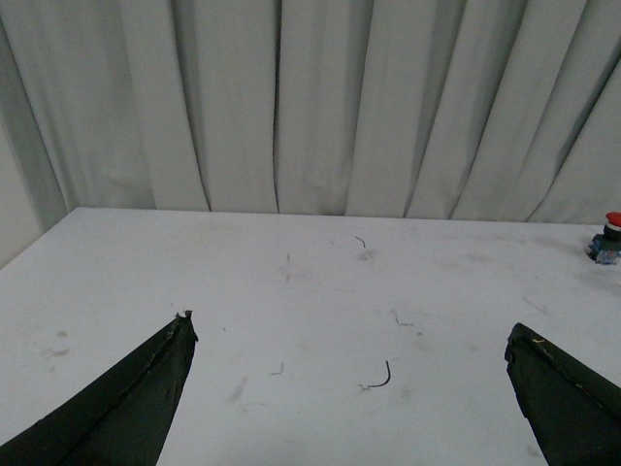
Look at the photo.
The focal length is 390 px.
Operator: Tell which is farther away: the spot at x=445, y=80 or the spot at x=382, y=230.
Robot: The spot at x=382, y=230.
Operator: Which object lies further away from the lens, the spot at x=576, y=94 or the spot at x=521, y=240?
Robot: The spot at x=521, y=240.
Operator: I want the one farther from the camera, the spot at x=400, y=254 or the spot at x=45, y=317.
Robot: The spot at x=400, y=254.
